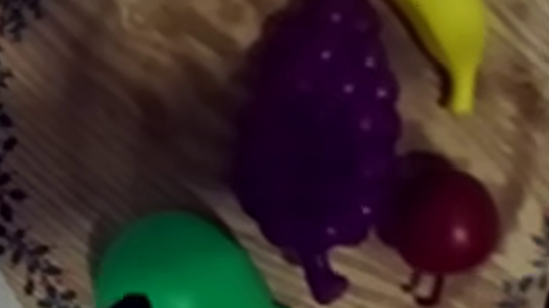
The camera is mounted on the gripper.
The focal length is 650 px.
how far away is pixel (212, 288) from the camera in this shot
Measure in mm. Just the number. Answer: 251
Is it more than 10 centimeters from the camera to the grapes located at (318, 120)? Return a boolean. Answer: true
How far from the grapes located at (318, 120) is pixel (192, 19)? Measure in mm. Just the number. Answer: 82
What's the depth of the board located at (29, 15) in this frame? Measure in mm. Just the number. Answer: 274
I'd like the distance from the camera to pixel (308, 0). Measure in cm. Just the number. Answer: 27.7
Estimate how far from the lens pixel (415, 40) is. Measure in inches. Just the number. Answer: 11.8
